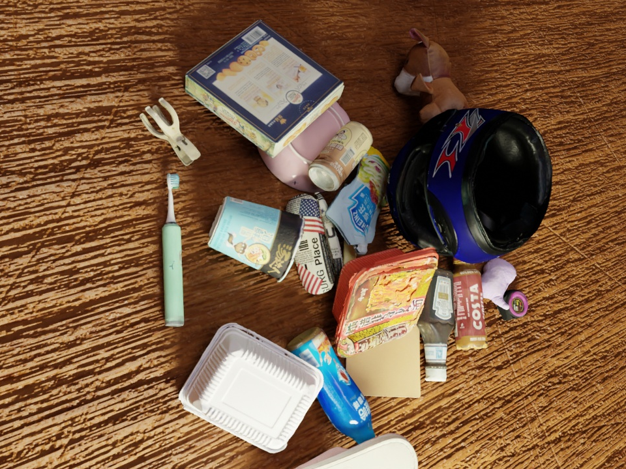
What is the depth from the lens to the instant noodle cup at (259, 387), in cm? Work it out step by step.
Edges: (200, 358), (303, 418)
Real span parallel to the image plane: about 16.4 cm
Apparent span = sqrt((303 - 200)^2 + (418 - 358)^2) = 119 px
Focal length: about 600 px
Distance from the camera = focal length * real span / apparent span = 600 * 16.4 / 119 = 82.7 cm
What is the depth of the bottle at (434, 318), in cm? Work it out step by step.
Edges: (445, 269), (427, 381)
Real span parallel to the image plane: about 19.9 cm
Apparent span = sqrt((445 - 427)^2 + (381 - 269)^2) = 113 px
Distance from the camera = focal length * real span / apparent span = 600 * 19.9 / 113 = 105.7 cm
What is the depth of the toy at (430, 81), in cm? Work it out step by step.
Edges: (409, 30), (442, 112)
Real span parallel to the image plane: about 16.7 cm
Apparent span = sqrt((442 - 409)^2 + (112 - 30)^2) = 88 px
Distance from the camera = focal length * real span / apparent span = 600 * 16.7 / 88 = 113.9 cm
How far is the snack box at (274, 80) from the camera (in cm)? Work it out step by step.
Edges: (214, 51), (310, 124)
Real span parallel to the image plane: about 19.2 cm
Apparent span = sqrt((310 - 214)^2 + (124 - 51)^2) = 121 px
Distance from the camera = focal length * real span / apparent span = 600 * 19.2 / 121 = 95.2 cm
